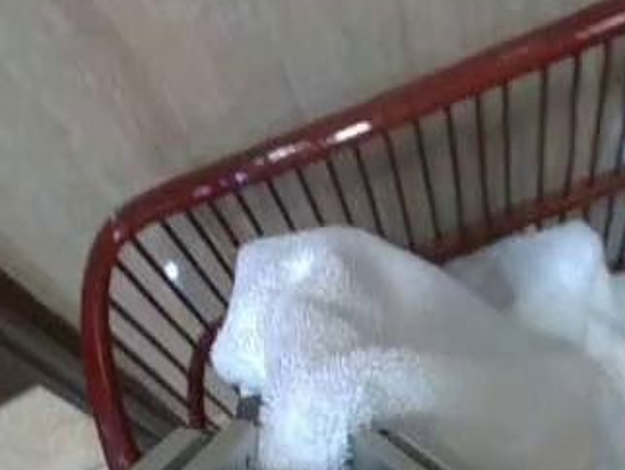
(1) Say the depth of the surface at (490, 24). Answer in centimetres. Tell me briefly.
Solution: From the lens, the surface at (490, 24) is about 42.4 centimetres away.
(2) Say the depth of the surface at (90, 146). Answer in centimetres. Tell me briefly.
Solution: From the lens, the surface at (90, 146) is about 38.4 centimetres away.
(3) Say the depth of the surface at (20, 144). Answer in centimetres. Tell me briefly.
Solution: From the lens, the surface at (20, 144) is about 36.3 centimetres away.
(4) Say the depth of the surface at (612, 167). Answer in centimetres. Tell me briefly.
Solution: From the lens, the surface at (612, 167) is about 46.2 centimetres away.
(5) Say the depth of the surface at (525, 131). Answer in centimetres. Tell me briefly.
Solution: From the lens, the surface at (525, 131) is about 42.8 centimetres away.
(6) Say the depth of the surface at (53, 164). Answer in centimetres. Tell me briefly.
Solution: From the lens, the surface at (53, 164) is about 38.2 centimetres away.
